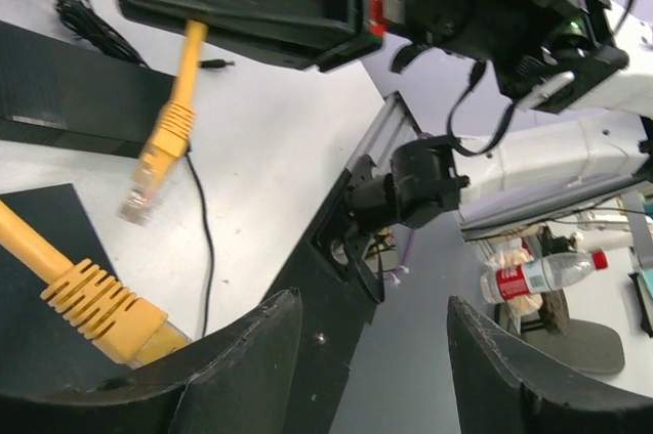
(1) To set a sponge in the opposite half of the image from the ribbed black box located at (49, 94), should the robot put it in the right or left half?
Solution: Right
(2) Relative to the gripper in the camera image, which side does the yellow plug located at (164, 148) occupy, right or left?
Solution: Left
